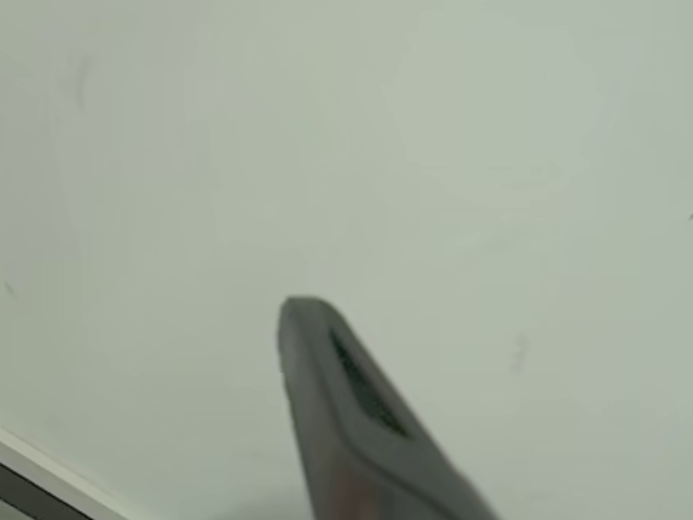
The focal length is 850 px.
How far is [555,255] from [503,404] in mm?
155

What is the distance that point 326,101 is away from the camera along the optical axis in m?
0.60

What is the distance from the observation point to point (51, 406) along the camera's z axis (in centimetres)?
70.8

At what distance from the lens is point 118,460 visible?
2.489 feet

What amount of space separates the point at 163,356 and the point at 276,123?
225 millimetres

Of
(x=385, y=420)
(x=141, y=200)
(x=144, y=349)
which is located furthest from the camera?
(x=144, y=349)

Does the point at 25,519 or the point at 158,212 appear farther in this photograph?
the point at 25,519

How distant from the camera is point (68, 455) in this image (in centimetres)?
74.3

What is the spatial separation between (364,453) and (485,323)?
2.202 feet

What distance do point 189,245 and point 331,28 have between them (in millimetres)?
189

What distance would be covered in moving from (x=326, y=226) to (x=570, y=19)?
0.687ft

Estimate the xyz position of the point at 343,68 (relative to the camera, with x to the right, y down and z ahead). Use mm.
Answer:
(-3, -129, 593)

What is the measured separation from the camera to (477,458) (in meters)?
0.83

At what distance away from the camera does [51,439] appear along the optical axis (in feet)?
2.39

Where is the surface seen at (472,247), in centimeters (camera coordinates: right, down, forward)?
(9.0, -1.0, 70.0)

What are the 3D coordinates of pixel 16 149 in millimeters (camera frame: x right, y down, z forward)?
(-230, -80, 569)

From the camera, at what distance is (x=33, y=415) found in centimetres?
70.8

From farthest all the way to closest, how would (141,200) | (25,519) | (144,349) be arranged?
1. (25,519)
2. (144,349)
3. (141,200)

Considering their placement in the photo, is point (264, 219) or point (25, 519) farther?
point (25, 519)

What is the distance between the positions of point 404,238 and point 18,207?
293mm

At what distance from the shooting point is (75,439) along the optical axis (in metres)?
0.73

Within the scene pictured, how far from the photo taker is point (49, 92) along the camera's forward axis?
0.55m

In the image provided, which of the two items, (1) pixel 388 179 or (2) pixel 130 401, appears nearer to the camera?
(1) pixel 388 179
